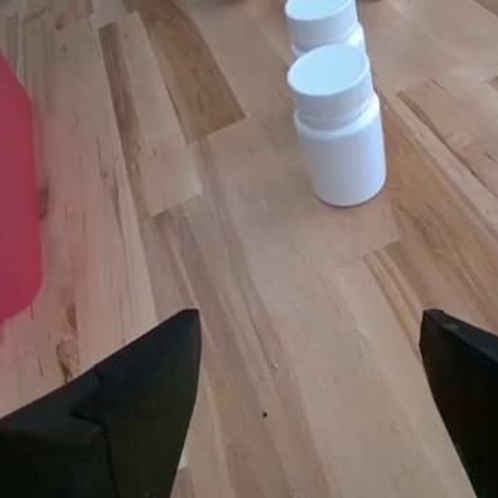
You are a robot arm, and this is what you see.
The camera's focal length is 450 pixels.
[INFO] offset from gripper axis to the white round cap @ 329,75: right by 1.2 cm and up by 5.8 cm
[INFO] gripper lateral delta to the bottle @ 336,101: right by 1.5 cm
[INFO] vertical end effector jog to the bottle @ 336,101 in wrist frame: up by 4.9 cm
